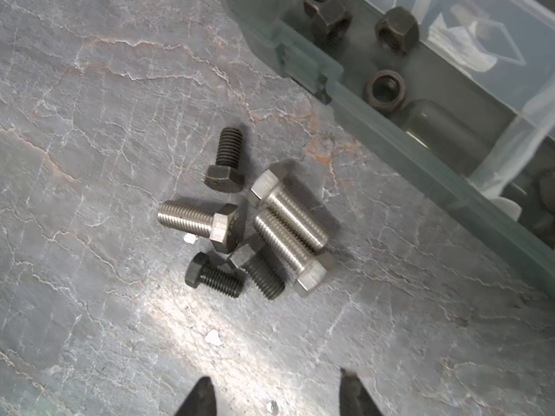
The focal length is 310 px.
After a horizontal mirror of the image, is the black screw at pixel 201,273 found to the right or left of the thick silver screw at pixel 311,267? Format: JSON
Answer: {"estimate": "right"}
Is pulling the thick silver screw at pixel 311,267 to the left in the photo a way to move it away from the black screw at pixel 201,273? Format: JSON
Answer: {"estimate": "no"}
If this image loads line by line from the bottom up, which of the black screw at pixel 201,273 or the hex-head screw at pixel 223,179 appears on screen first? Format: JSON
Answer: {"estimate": "the black screw"}
